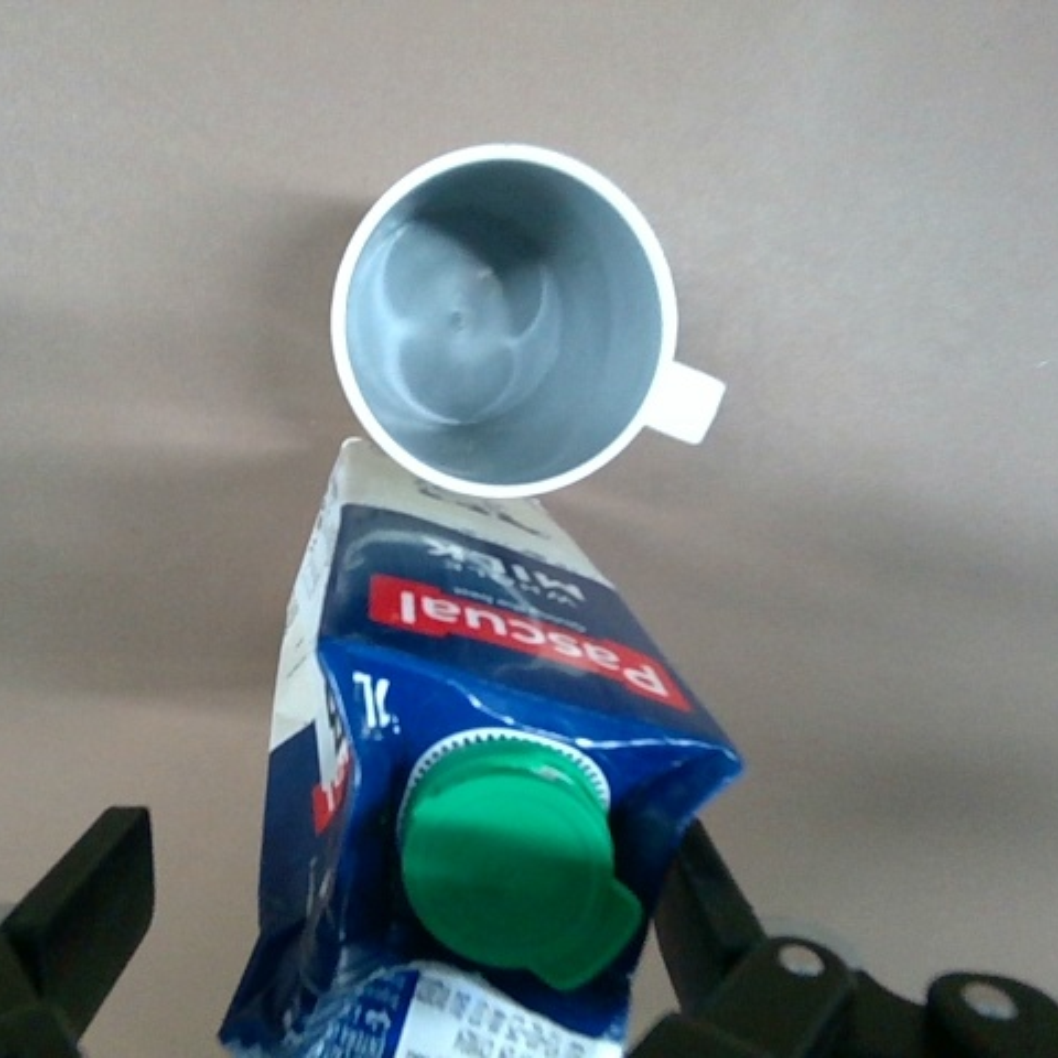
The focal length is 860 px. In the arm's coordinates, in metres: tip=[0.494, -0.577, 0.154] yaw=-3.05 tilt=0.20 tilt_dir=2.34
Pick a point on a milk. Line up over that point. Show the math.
Milk: pixel (497, 750)
Where the gripper would land: (405, 861)
Error right in the picture ~ 0.012 m
Error up in the picture ~ 0.042 m
Picture right, in the arm's axes = (cos(yaw), sin(yaw)) = (cos(-3.05), sin(-3.05)) = (-0.996, -0.091)
Picture up, in the arm's axes = (-sin(yaw), cos(yaw)) = (0.091, -0.996)
Move = error right * picture right + error up * picture up = 0.012 * (-0.996, -0.091) + 0.042 * (0.091, -0.996) = (-0.008, -0.043) m
New position = tip + move = (0.494, -0.577) + (-0.008, -0.043) = (0.486, -0.620) m
Length of the move = sqrt((-0.008)**2 + (-0.043)**2) = 0.044 m
Lined up already (within 0.02 m)? 0.044 >= 0.02, so no
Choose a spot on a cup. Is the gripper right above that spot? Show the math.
Cup: pixel (505, 320)
Where the gripper would land: (405, 861)
Error right in the picture ~ 0.049 m
Error up in the picture ~ 0.101 m
Picture right, in the arm's axes = (cos(yaw), sin(yaw)) = (cos(-3.05), sin(-3.05)) = (-0.996, -0.091)
Picture up, in the arm's axes = (-sin(yaw), cos(yaw)) = (0.091, -0.996)
Move = error right * picture right + error up * picture up = 0.049 * (-0.996, -0.091) + 0.101 * (0.091, -0.996) = (-0.040, -0.105) m
New position = tip + move = (0.494, -0.577) + (-0.040, -0.105) = (0.454, -0.682) m
Length of the move = sqrt((-0.040)**2 + (-0.105)**2) = 0.112 m
Lined up (within 0.02 m)? 0.112 >= 0.02, so no
